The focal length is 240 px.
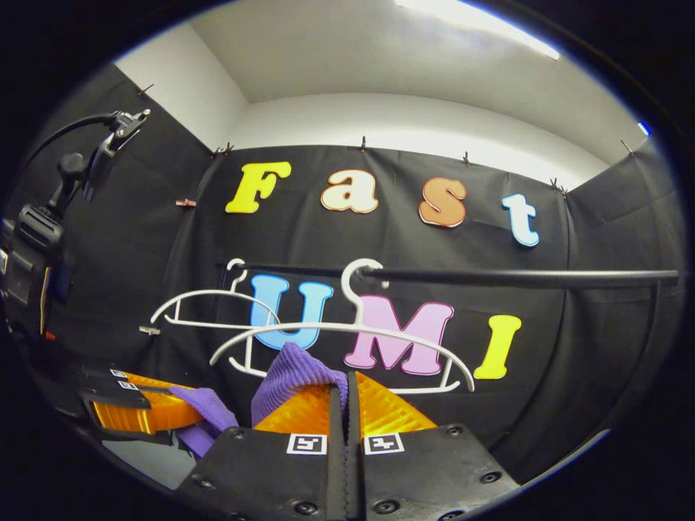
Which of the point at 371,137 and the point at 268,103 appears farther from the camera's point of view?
the point at 268,103

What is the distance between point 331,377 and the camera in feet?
0.390

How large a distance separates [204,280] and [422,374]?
959 millimetres

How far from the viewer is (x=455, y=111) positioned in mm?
1197

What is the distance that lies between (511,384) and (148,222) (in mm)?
1775

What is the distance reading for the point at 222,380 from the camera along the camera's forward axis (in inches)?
29.92

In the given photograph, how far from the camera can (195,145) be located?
95.7 cm

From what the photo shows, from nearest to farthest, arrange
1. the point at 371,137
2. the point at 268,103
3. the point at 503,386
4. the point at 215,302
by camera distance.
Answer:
the point at 503,386
the point at 215,302
the point at 371,137
the point at 268,103

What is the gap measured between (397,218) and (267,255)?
52.1 centimetres

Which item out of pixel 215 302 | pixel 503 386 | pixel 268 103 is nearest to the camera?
pixel 503 386

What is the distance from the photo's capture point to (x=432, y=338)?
2.332 feet

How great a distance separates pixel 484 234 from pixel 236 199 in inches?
42.07

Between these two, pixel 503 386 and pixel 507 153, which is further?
pixel 507 153

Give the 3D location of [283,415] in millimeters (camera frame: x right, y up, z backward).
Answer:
(-30, -83, -83)

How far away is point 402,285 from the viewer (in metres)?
0.779

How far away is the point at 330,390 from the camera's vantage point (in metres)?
0.111

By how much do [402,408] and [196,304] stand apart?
1030 millimetres

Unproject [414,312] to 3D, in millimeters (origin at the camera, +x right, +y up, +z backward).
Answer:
(228, -198, -746)

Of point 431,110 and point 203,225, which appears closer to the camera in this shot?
point 203,225

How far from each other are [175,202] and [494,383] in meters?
1.676

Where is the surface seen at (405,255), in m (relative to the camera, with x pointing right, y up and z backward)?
(0.208, 0.022, -0.807)

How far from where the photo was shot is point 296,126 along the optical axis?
4.244 ft

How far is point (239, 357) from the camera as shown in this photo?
77.6 centimetres
